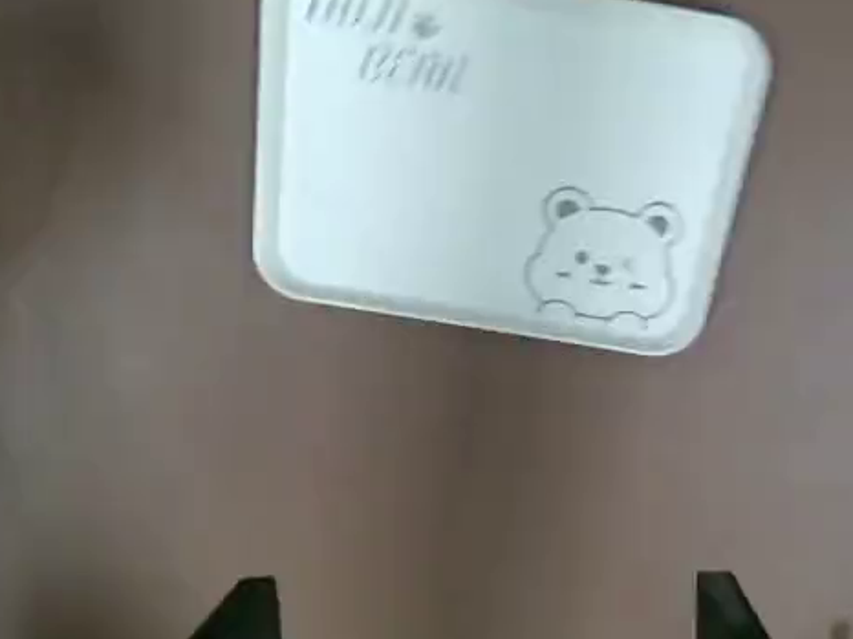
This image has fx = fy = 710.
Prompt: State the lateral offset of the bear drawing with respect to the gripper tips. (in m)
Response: 0.051 m right.

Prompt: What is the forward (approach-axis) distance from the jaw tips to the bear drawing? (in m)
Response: 0.339 m.

